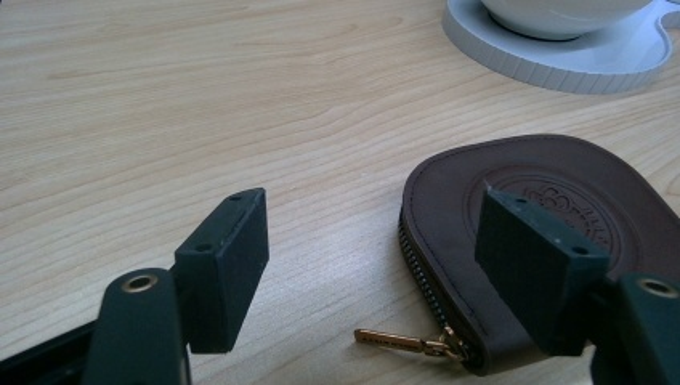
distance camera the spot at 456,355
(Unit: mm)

approx. 115 mm

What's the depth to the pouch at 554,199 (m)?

approx. 0.141 m

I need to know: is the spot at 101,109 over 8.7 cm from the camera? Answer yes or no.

yes

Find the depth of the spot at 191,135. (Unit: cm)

approx. 19.2 cm

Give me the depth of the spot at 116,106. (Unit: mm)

approx. 205 mm

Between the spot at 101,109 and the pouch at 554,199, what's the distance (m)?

approx. 0.240 m

